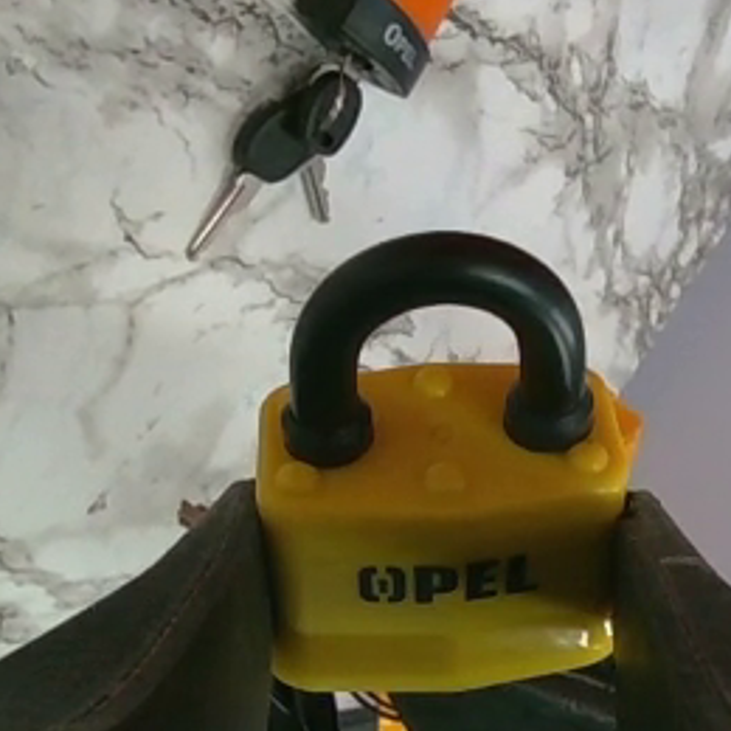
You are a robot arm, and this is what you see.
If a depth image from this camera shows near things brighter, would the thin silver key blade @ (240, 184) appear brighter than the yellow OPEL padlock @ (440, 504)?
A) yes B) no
B)
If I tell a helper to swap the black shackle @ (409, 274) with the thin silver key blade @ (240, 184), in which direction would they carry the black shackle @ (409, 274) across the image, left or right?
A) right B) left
B)
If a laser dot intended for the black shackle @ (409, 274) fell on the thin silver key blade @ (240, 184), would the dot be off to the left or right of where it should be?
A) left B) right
A)
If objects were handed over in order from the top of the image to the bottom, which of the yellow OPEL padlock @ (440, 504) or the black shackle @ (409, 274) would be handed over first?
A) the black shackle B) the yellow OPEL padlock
A)
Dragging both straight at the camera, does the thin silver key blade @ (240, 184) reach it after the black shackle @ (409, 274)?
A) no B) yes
B)
